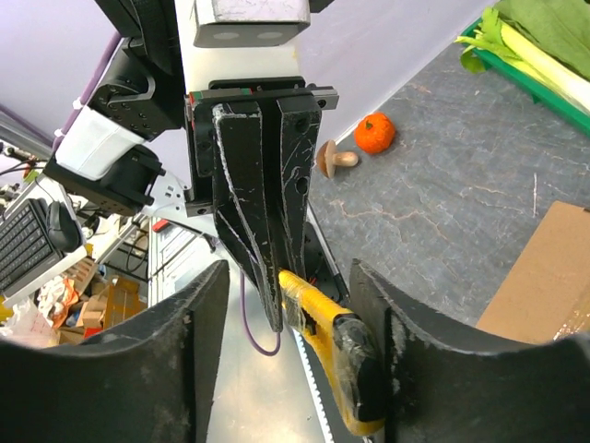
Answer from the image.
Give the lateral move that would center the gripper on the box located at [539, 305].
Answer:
From here, 27 cm to the right.
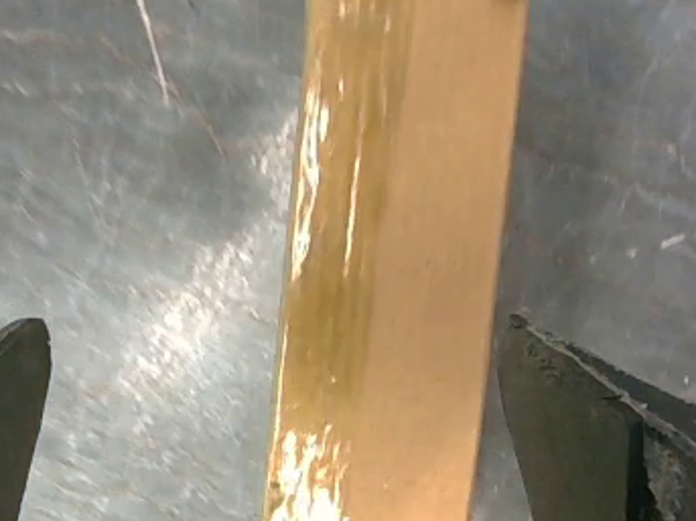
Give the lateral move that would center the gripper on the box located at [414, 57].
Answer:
From here, 4 cm to the right.
